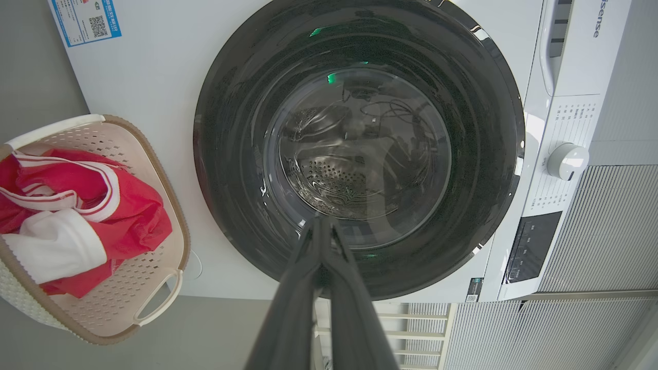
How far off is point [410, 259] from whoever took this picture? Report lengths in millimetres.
Around 401 mm.
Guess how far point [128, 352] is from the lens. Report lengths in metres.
Around 0.435 m.
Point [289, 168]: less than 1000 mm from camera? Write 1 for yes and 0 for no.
1
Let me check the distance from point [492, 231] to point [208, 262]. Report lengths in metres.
Around 0.493 m.
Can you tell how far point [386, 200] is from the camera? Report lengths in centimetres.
Around 40.1 cm.
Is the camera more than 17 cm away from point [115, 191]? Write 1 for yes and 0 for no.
1
